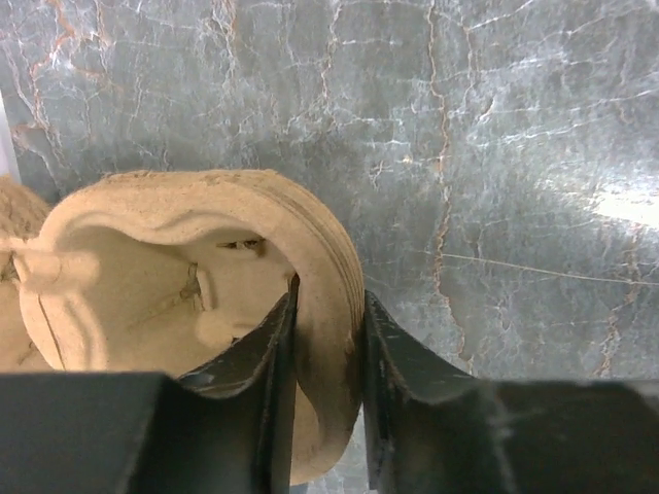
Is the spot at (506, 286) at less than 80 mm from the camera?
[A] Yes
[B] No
B
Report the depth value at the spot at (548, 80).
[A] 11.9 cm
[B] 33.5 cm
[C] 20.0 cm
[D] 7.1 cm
A
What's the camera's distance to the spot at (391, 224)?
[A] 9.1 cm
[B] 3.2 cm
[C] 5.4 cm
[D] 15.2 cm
D
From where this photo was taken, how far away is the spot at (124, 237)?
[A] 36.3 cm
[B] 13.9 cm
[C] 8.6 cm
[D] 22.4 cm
B
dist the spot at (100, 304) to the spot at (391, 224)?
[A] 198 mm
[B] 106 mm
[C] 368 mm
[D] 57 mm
B
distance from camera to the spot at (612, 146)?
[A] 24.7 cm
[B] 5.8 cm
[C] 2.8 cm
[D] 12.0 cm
D
